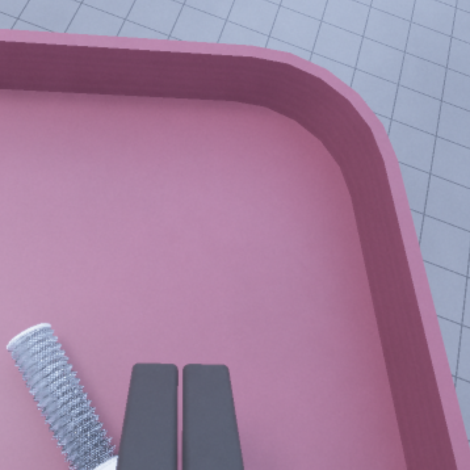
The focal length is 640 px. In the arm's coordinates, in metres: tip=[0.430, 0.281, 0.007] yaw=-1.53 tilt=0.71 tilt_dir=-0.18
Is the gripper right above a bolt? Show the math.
Bolt: pixel (62, 399)
Where the gripper would land if lowered vertically: (151, 448)
Offset right in the image ~ -0.023 m
Offset up in the image ~ 0.008 m
Image right, in the arm's axes = (cos(yaw), sin(yaw)) = (cos(-1.53), sin(-1.53)) = (0.041, -0.999)
Image up, in the arm's axes = (-sin(yaw), cos(yaw)) = (0.999, 0.041)
Move = offset right * image right + offset up * image up = -0.023 * (0.041, -0.999) + 0.008 * (0.999, 0.041) = (0.007, 0.023) m
New position = tip + move = (0.430, 0.281) + (0.007, 0.023) = (0.437, 0.304) m
Length of the move = sqrt(0.007**2 + 0.023**2) = 0.024 m
Lined up (within 0.02 m)? 0.024 >= 0.02, so no
